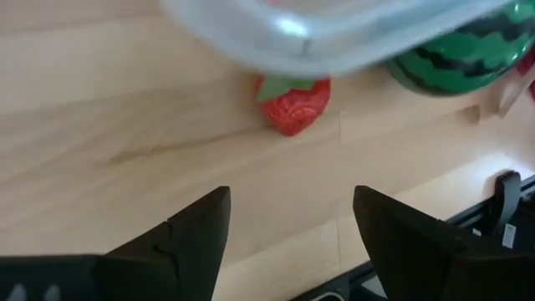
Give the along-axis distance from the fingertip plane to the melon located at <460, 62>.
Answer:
Approx. 0.017 m.
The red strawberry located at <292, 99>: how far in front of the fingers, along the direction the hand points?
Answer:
Looks like 0.010 m.
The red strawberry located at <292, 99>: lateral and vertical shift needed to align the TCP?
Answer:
About 0.001 m left and 0.039 m up.
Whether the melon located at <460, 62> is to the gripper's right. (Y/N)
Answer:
Y
